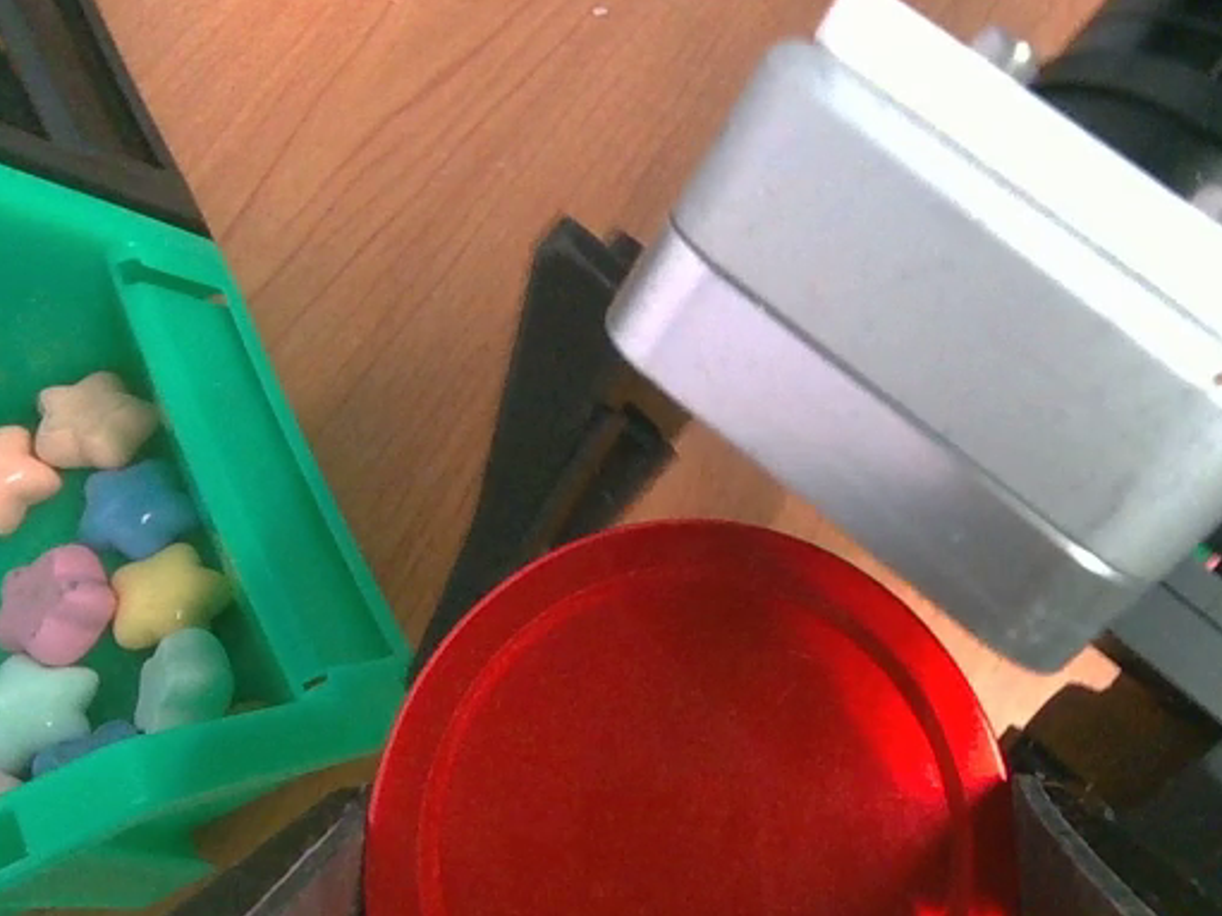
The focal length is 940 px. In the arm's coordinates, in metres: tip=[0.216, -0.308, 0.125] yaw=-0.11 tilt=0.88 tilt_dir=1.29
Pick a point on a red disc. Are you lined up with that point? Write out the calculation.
Red disc: at (687, 838)
Where the gripper would land if lowered vertically: (699, 846)
Error right in the picture ≈ -0.003 m
Error up in the picture ≈ 0.000 m
Picture right, in the arm's axes = (cos(yaw), sin(yaw)) = (cos(-0.11), sin(-0.11)) = (0.994, -0.110)
Picture up, in the arm's axes = (-sin(yaw), cos(yaw)) = (0.110, 0.994)
Move = error right × picture right + error up × picture up = -0.003 × (0.994, -0.110) + 0.000 × (0.110, 0.994) = (-0.003, 0.000) m
Target = tip + move = (0.216, -0.308) + (-0.003, 0.000) = (0.213, -0.308) m
Length of the move = √((-0.003)² + 0.000²) = 0.003 m
Lined up (within 0.02 m)? 0.003 < 0.02, so yes
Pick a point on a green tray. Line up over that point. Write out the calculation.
Green tray: at (60, 288)
Where the gripper would land if lowered vertically: (699, 846)
Error right in the picture ≈ -0.111 m
Error up in the picture ≈ 0.102 m
Picture right, in the arm's axes = (cos(yaw), sin(yaw)) = (cos(-0.11), sin(-0.11)) = (0.994, -0.110)
Picture up, in the arm's axes = (-sin(yaw), cos(yaw)) = (0.110, 0.994)
Move = error right × picture right + error up × picture up = -0.111 × (0.994, -0.110) + 0.102 × (0.110, 0.994) = (-0.099, 0.114) m
Target = tip + move = (0.216, -0.308) + (-0.099, 0.114) = (0.117, -0.194) m
Length of the move = √((-0.099)² + 0.114²) = 0.151 m
Lined up to begin with (within 0.02 m)? 0.151 ≥ 0.02, so no
